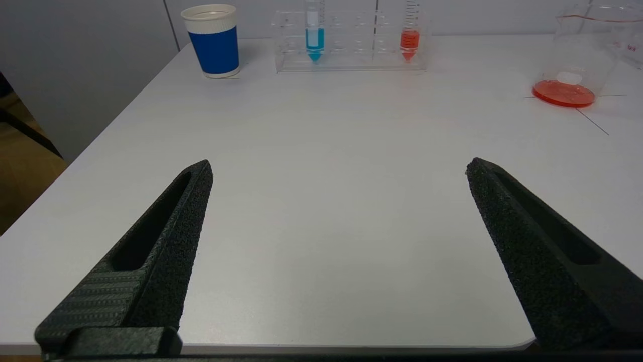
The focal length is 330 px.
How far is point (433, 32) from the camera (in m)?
0.642
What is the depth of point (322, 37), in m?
0.502
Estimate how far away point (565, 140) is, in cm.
36.8
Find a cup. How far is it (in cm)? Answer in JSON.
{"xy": [211, 19], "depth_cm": 44.3}
